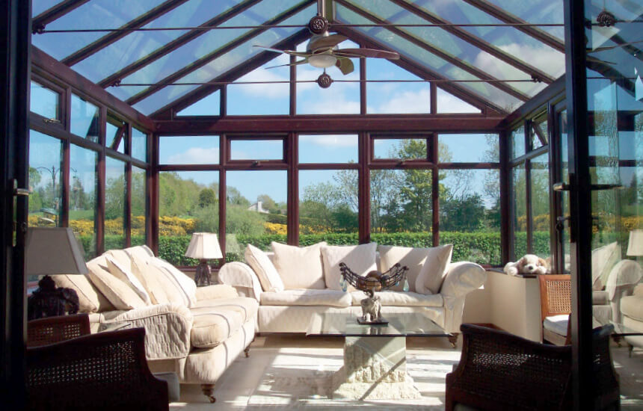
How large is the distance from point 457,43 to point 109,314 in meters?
4.26

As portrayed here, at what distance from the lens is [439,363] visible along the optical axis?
4500 mm

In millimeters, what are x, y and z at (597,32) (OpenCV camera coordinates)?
(874, -549, 1690)

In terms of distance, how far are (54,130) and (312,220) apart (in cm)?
327

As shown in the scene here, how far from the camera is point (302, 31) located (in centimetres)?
668

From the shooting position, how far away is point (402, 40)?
20.2 ft

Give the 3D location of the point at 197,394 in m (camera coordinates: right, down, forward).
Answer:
(-0.83, 1.27, 3.57)

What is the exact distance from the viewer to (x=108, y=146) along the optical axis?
217 inches

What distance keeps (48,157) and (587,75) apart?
3989 mm

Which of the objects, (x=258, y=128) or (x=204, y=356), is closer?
(x=204, y=356)

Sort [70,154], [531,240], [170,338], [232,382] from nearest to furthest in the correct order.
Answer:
[170,338] → [232,382] → [70,154] → [531,240]

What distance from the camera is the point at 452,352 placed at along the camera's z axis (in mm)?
4969

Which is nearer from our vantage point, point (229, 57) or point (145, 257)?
point (145, 257)

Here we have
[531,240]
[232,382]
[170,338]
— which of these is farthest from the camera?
[531,240]

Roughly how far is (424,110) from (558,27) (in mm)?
2350

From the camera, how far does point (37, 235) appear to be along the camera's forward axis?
2.90 meters

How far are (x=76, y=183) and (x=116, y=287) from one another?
5.37ft

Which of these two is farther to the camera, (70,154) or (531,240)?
(531,240)

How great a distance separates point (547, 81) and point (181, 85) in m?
4.00

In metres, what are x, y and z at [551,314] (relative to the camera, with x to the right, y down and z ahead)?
(1.95, 0.92, 4.51)

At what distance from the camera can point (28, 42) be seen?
165 cm

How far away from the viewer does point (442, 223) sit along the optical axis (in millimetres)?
6652

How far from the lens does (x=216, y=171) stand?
22.0 ft
